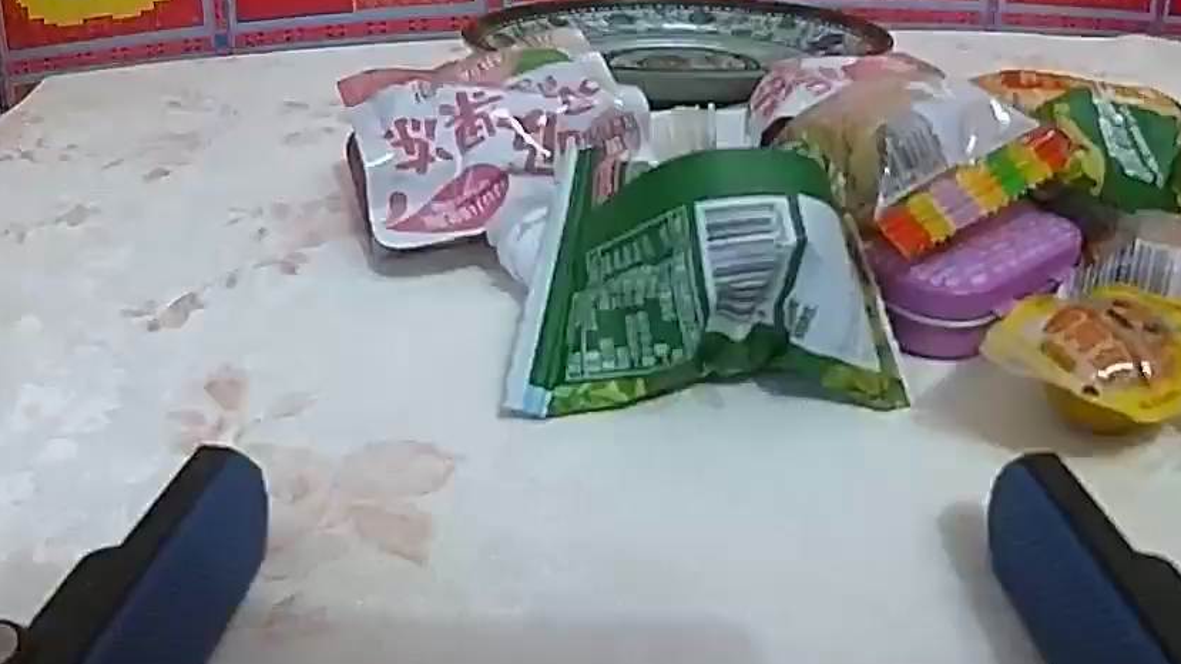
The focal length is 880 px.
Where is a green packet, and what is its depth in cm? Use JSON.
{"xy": [711, 262], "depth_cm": 13.7}
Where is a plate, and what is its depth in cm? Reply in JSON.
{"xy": [711, 44], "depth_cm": 39.6}
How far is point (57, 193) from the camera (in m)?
0.234
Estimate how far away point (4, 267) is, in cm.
18.7
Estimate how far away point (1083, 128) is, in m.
0.191
